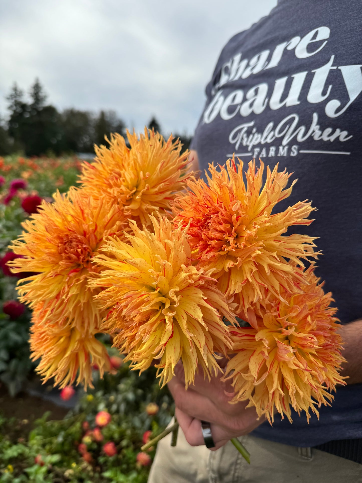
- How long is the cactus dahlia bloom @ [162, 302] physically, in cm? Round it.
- About 16 centimetres.
